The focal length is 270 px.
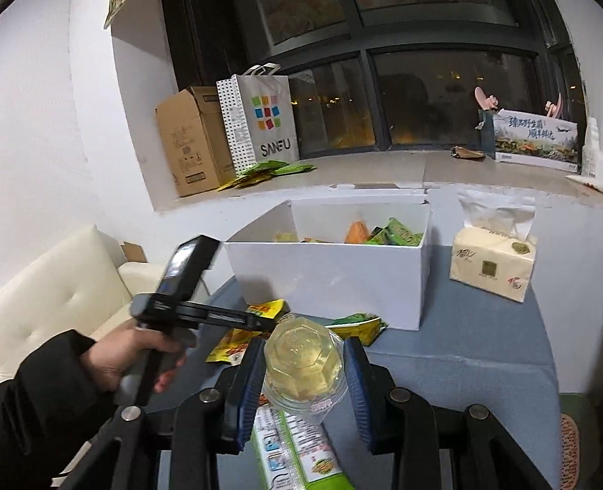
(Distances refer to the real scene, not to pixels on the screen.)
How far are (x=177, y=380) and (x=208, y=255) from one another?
18.5 centimetres

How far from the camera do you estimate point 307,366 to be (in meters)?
0.102

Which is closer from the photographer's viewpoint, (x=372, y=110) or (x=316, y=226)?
(x=316, y=226)

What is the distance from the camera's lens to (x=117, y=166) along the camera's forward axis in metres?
0.901

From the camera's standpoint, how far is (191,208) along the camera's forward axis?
792 millimetres

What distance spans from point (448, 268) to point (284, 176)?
545mm

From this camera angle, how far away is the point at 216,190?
867mm

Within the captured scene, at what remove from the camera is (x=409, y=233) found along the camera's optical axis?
0.390m

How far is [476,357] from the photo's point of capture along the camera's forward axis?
0.240m

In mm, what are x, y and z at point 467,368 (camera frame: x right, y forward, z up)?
(186, 232, -131)

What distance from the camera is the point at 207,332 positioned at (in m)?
0.390

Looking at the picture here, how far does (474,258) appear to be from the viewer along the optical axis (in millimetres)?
331

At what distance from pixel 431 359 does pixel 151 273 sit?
1.070 m

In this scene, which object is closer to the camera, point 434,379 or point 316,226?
point 434,379

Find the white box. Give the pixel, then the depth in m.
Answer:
[329, 276], 0.327 m

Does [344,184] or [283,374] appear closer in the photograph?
[283,374]

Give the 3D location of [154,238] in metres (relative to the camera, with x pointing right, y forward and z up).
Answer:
(-0.605, 0.991, 0.040)

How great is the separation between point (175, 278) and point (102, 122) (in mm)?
1075

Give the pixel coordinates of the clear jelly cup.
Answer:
(303, 362)
